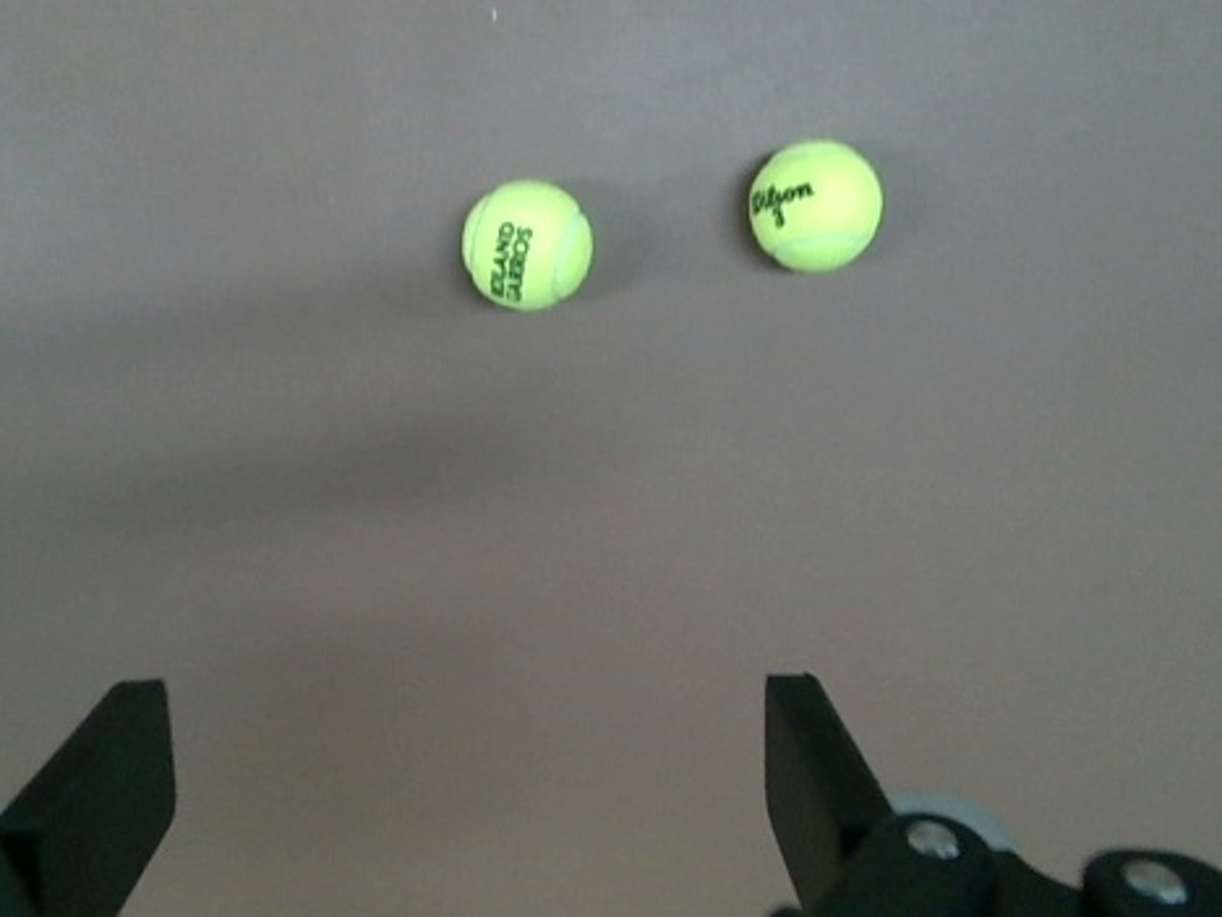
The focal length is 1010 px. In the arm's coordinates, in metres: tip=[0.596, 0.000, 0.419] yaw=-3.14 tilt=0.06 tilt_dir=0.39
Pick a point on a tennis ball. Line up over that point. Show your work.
Tennis ball: pixel (526, 244)
Spot straight below the gripper: (551, 328)
Error right in the picture ≈ -0.010 m
Error up in the picture ≈ 0.052 m
Picture right, in the arm's axes = (cos(yaw), sin(yaw)) = (cos(-3.14), sin(-3.14)) = (-1.000, -0.002)
Picture up, in the arm's axes = (-sin(yaw), cos(yaw)) = (0.002, -1.000)
Move = error right · picture right + error up · picture up = -0.010 · (-1.000, -0.002) + 0.052 · (0.002, -1.000) = (0.010, -0.052) m
Target = tip + move = (0.596, 0.000) + (0.010, -0.052) = (0.606, -0.052) m
Length of the move = √(0.010² + (-0.052)²) = 0.053 m
Lined up before moving (within 0.02 m)? 0.053 ≥ 0.02, so no
